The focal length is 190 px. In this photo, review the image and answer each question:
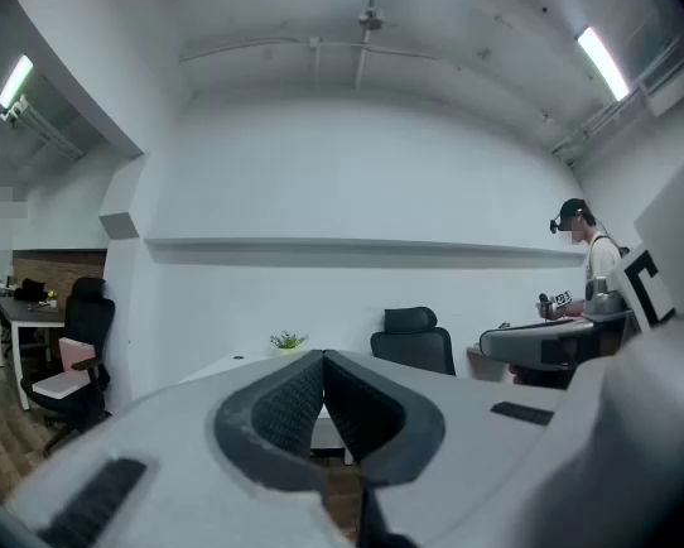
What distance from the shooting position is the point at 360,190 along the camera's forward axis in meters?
1.20

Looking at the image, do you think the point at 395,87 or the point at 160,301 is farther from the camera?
the point at 395,87

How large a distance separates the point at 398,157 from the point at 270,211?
1.05 meters

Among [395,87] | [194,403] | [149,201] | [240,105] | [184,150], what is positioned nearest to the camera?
[194,403]

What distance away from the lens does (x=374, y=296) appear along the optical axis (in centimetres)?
127.2

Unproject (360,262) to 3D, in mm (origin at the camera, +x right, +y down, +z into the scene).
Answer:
(125, -81, 1293)

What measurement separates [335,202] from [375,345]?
0.90 meters

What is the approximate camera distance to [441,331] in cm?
116.8

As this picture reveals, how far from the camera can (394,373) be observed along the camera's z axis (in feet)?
0.28

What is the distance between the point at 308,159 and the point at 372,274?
0.93 meters

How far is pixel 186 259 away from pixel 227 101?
1.58m

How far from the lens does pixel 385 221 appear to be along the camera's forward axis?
1186 millimetres

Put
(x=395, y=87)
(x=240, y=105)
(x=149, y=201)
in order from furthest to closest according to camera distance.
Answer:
(x=395, y=87)
(x=240, y=105)
(x=149, y=201)

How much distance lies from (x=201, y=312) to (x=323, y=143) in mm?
1524

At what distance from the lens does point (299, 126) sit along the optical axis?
1239 millimetres

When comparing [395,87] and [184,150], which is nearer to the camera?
[184,150]

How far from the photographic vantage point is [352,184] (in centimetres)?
120.3

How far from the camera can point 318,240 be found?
116.6 centimetres

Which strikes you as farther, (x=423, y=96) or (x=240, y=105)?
(x=423, y=96)

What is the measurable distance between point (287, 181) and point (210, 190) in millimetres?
564

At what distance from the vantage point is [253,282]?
1176 millimetres

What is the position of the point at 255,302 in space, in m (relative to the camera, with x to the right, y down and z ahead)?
(-0.560, 0.194, 1.160)

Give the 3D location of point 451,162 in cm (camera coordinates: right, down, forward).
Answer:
(95.8, -92.7, 137.2)
